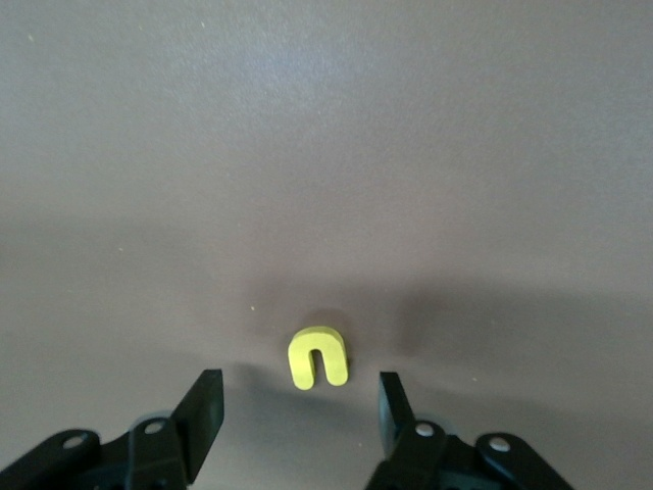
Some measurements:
Q: Give me the direct distance from point (132, 43) to point (404, 68). [centimetres] Reply in plain English.
A: Roughly 11.1 cm in a straight line.
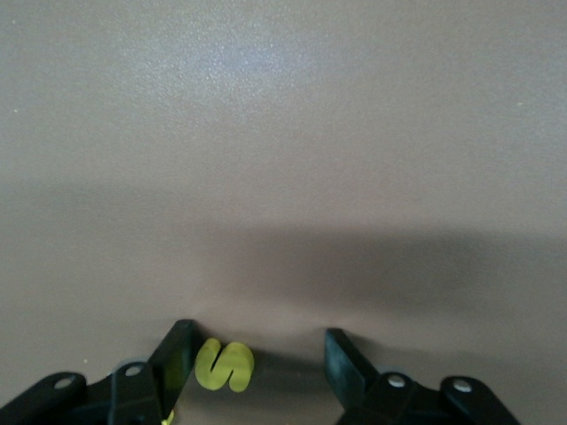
Q: Give me the direct distance from point (279, 229) to point (72, 231). [centimetres] Reply in plain English.
A: Roughly 9.3 cm in a straight line.
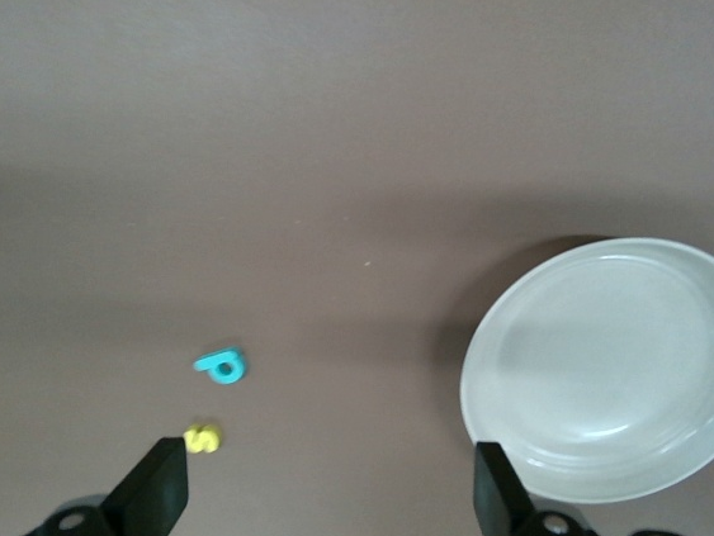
Q: Give me the direct distance from point (483, 373) to point (671, 356). [centimetres] Reply in plain English.
A: Roughly 13.0 cm in a straight line.
